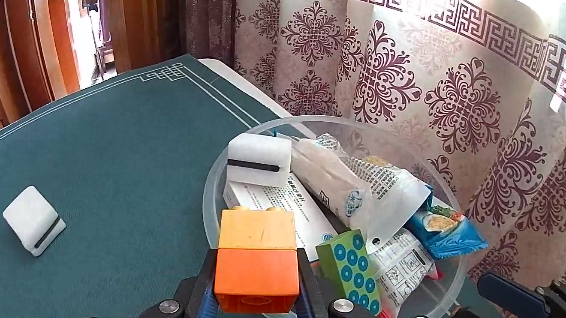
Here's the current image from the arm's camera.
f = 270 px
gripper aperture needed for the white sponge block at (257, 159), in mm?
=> Something like 43 mm.
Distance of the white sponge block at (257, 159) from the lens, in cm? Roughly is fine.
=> Depth: 18 cm.
